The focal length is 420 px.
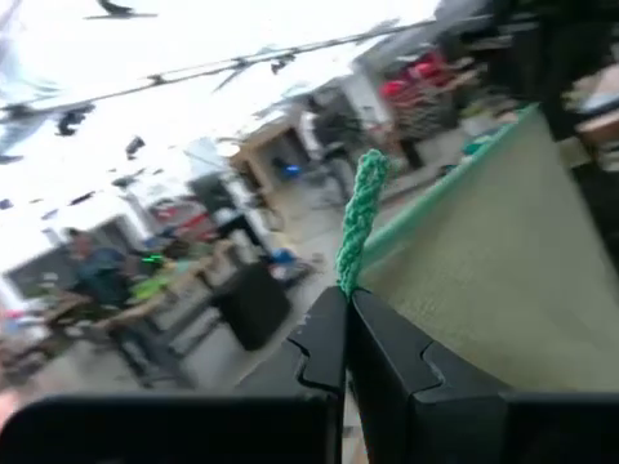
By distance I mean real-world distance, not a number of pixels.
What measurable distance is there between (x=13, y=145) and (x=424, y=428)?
4498mm

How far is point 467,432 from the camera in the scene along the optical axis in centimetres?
4.4

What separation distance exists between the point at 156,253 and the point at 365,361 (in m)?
4.062

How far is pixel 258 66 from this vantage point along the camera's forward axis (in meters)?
4.856

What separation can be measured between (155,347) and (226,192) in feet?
6.093

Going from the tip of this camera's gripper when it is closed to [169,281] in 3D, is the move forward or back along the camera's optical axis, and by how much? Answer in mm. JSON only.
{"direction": "forward", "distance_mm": 3393}

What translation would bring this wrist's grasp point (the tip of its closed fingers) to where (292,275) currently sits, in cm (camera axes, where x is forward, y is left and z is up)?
(455.3, 20.6, -46.1)

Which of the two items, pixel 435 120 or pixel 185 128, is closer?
pixel 185 128

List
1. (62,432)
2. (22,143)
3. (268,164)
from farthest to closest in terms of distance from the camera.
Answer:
(268,164)
(22,143)
(62,432)

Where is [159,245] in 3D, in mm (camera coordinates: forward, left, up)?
(4059, 1456, -131)

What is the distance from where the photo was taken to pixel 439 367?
2.51 inches

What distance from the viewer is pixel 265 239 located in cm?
484.6

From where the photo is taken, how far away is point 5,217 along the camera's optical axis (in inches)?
142.94

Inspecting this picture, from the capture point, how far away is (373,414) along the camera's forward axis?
0.078 meters

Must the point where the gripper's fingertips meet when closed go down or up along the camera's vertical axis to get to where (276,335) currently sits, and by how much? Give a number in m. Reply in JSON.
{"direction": "down", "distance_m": 0.866}

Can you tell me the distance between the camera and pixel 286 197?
5068mm

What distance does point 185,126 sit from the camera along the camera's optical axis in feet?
14.831

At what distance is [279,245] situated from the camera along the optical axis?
491.9cm

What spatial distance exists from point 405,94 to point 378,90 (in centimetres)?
33.8

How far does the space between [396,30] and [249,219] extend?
2.923 metres

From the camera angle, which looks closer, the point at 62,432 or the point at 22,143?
the point at 62,432

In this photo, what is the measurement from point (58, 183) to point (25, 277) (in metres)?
0.899

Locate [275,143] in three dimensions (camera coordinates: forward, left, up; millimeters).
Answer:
(4958, 405, 1044)

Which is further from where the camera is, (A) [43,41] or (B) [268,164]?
(B) [268,164]

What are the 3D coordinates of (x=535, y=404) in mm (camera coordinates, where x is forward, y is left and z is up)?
(34, -19, -14)

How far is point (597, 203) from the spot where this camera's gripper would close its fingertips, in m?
0.643

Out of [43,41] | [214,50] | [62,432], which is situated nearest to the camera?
[62,432]
